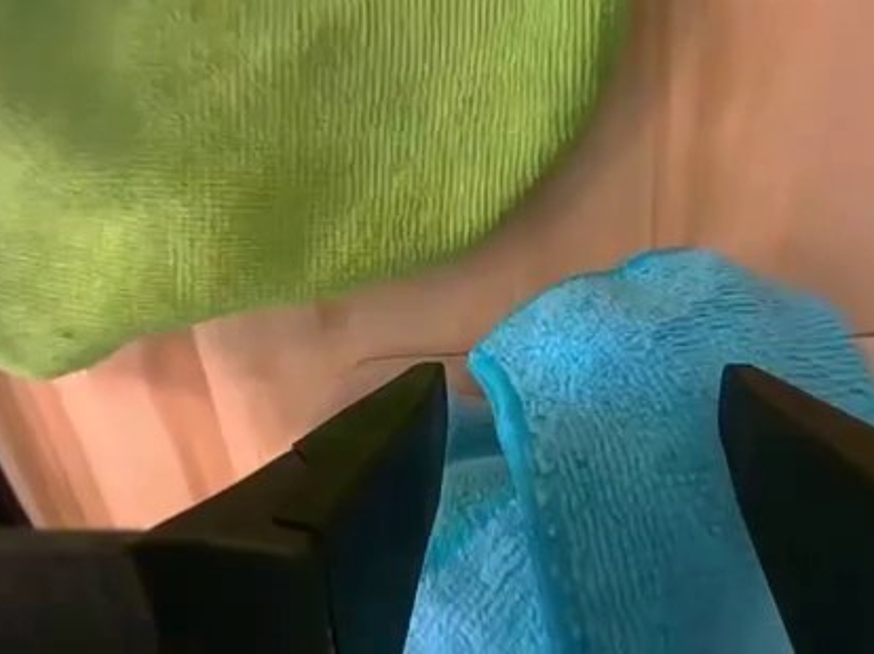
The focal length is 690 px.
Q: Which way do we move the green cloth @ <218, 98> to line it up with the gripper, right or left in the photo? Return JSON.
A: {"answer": "right"}
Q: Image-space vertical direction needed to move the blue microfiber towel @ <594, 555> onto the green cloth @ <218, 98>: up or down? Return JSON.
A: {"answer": "up"}
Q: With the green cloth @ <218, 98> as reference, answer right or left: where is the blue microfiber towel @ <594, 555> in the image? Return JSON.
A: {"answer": "right"}
